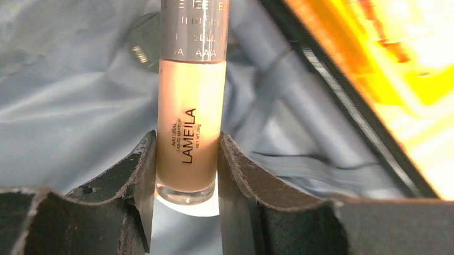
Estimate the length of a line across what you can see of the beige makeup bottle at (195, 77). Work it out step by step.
Real size ≈ 2.9 cm
Endpoints: (159, 76), (224, 79)
Size in the image = √((224 − 159)² + (79 − 76)²) = 65 px
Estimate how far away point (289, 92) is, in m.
0.230
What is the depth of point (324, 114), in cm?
22.1
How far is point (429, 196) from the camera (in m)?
0.200
